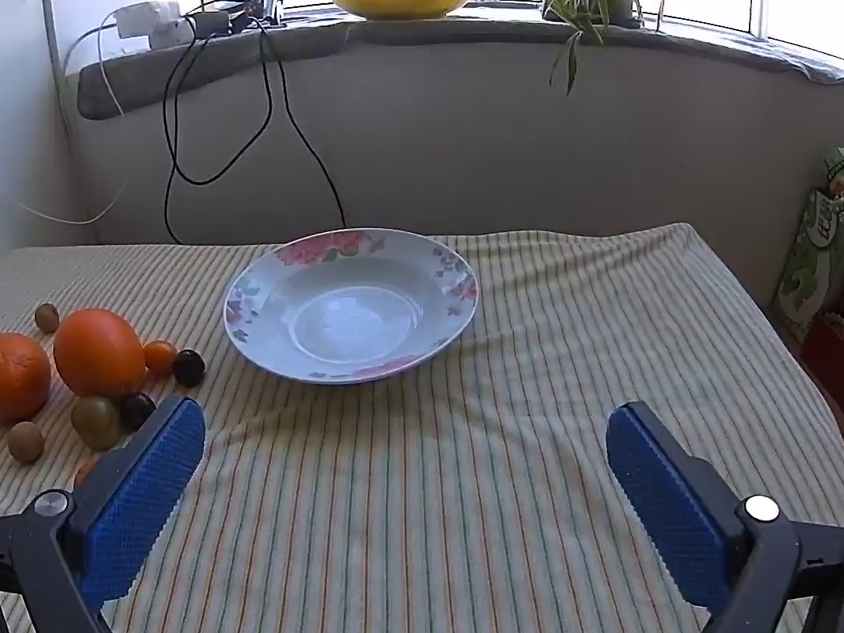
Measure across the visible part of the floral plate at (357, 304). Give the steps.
Real span ~ 17.4 cm
Edge pixels: (224, 325), (477, 286)
Span in pixels = sqrt((477 - 224)**2 + (325 - 286)**2) = 256 px
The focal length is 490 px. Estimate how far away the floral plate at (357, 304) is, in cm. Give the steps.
Depth = focal length * real span / span in pixels = 490 * 17.4 / 256 = 33.3 cm
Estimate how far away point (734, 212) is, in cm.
61.8
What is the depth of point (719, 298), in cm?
33.1
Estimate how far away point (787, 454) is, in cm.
20.9
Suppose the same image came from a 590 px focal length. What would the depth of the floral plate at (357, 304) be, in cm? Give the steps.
Depth = focal length * real span / span in pixels = 590 * 17.4 / 256 = 40.1 cm
